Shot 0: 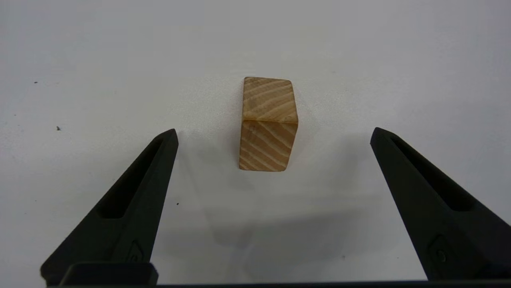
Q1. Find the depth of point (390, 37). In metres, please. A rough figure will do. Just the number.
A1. 0.14

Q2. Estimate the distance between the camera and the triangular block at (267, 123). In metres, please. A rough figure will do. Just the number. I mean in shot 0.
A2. 0.11

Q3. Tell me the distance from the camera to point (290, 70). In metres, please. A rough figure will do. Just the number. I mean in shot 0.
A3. 0.14

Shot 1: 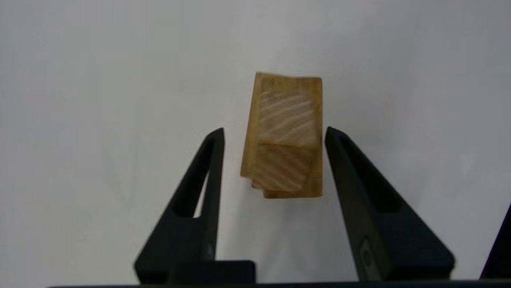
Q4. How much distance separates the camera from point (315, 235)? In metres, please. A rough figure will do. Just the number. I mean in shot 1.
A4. 0.17

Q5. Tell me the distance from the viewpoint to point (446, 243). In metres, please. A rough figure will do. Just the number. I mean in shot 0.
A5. 0.07

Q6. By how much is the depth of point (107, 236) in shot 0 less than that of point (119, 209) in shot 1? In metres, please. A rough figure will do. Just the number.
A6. 0.11

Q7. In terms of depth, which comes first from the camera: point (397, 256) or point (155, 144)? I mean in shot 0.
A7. point (155, 144)

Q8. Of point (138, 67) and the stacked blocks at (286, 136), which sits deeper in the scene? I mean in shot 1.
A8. point (138, 67)

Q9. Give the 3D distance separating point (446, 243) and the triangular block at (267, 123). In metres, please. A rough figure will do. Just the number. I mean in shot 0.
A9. 0.07

